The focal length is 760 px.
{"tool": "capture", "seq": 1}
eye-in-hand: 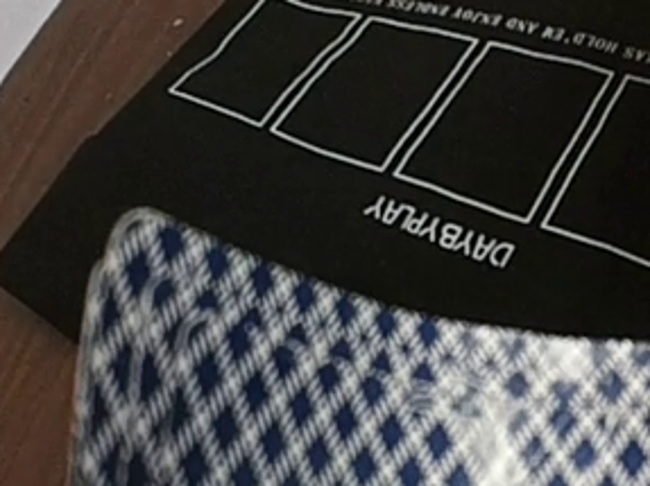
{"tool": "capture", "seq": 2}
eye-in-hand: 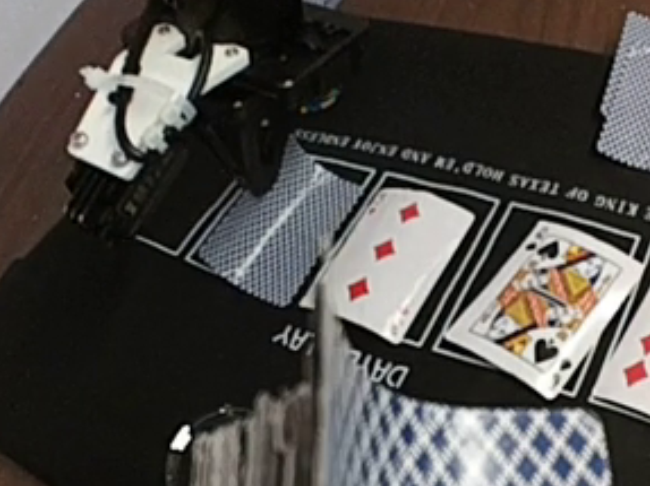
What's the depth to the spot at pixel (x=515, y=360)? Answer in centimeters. 33
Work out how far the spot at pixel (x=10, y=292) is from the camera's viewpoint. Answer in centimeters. 43
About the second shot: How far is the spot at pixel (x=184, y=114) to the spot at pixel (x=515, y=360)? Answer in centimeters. 18
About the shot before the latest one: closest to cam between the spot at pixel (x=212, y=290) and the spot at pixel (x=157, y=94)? spot at pixel (x=212, y=290)
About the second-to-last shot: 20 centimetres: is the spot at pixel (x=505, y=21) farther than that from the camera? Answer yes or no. Yes.
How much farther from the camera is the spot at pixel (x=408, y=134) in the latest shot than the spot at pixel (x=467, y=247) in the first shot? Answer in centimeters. 12
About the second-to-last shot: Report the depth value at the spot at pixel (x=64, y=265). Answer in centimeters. 39
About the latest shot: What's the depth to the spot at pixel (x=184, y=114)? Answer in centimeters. 30
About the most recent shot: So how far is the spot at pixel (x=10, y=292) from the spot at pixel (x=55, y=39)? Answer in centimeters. 34
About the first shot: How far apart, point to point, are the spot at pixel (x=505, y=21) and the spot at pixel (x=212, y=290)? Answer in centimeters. 37
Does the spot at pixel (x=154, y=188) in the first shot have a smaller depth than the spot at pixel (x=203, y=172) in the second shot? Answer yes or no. Yes.
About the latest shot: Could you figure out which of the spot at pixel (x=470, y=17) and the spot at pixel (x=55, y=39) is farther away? spot at pixel (x=55, y=39)
